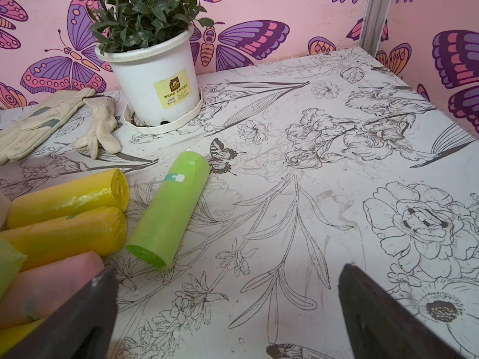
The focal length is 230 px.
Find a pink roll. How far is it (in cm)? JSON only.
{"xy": [41, 288], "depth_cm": 21.4}
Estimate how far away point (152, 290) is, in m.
0.24
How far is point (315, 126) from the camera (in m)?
0.38
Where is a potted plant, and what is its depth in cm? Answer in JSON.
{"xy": [144, 18], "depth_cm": 33.4}
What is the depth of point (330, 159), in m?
0.33
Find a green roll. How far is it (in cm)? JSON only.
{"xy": [153, 245], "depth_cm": 23.1}
